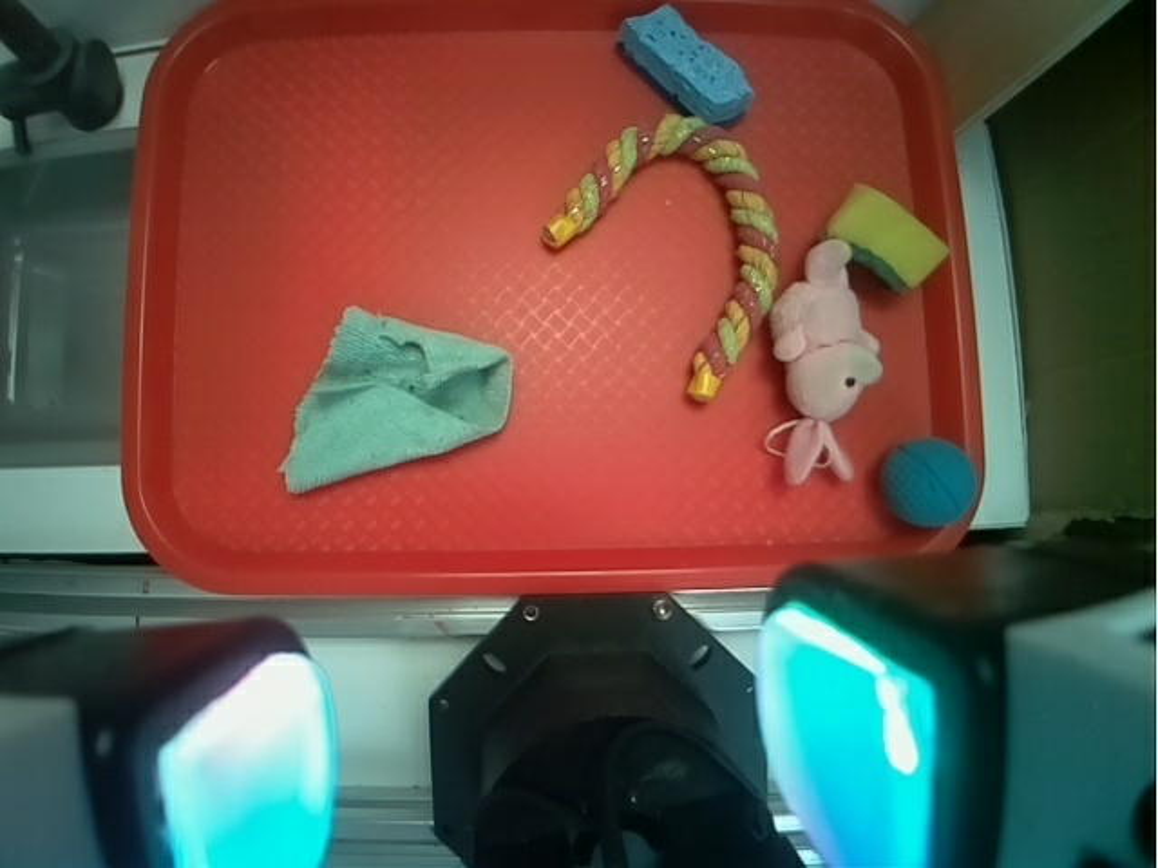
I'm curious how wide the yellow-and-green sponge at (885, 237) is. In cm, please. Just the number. 3.4
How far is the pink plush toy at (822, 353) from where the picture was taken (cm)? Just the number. 27.1
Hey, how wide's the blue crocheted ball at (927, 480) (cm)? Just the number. 4.4
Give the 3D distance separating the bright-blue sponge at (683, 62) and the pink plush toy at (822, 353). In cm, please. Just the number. 16.5
